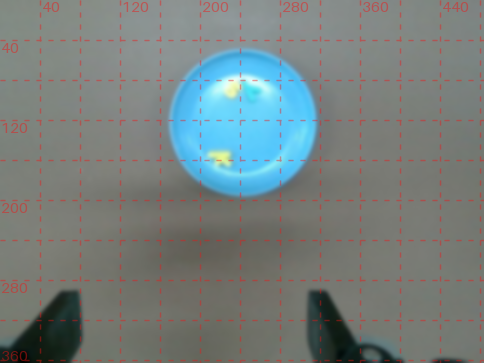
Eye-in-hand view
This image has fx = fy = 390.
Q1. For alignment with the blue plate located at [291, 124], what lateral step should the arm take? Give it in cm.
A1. right 11.0 cm

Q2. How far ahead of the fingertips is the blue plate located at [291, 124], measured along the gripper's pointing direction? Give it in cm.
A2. 37.9 cm

